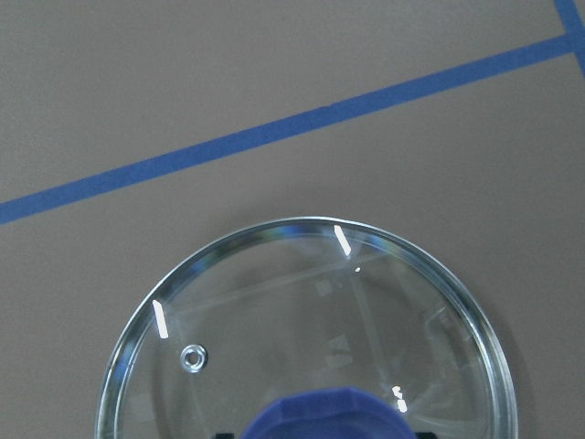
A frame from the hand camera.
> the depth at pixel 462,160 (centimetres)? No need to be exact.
21 cm
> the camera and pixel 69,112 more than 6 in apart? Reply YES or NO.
YES
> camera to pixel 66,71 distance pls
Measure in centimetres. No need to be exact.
22 cm
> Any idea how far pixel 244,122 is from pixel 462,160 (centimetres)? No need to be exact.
11 cm
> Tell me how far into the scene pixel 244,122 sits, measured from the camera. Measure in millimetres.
216 mm
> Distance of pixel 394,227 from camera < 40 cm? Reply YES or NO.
YES
